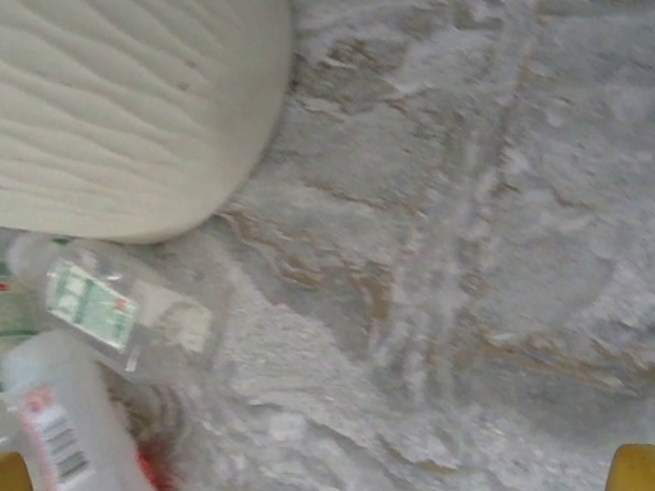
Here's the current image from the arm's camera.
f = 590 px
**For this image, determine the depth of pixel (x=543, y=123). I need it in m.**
0.271

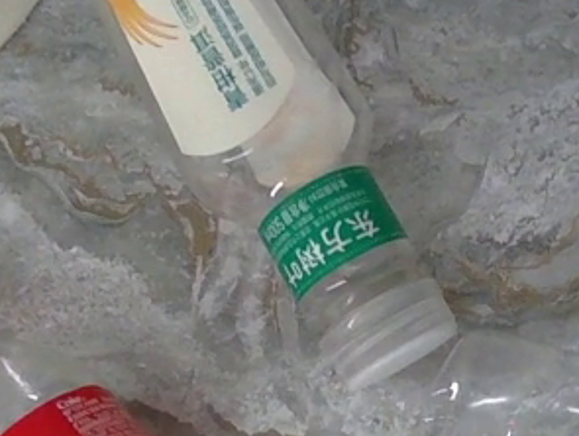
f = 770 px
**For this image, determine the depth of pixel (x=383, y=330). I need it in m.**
0.218

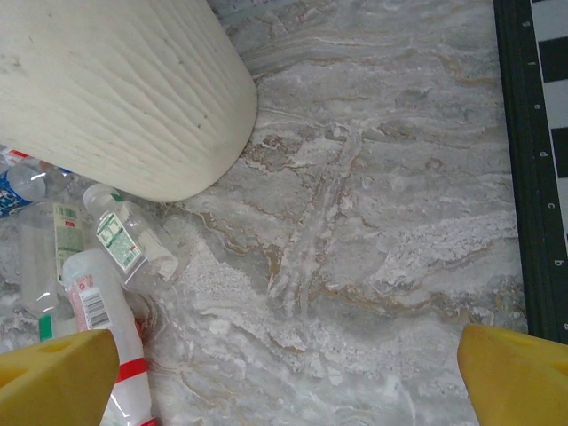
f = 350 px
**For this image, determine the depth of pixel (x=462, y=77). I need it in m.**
0.332

